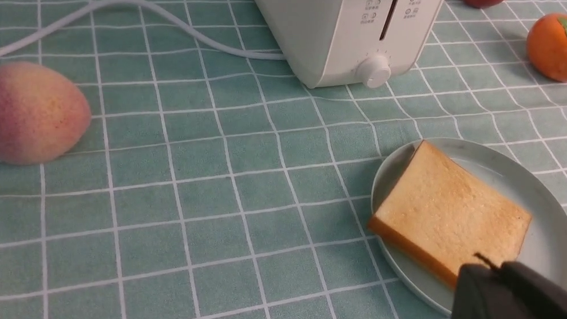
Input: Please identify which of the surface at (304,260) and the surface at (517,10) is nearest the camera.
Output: the surface at (304,260)
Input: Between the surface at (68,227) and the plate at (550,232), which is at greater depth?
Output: the plate at (550,232)
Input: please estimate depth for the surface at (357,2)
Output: 16.4 inches
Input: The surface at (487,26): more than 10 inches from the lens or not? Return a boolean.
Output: true
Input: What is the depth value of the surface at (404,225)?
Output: 14.7 inches
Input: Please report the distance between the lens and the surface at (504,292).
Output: 3.9 inches
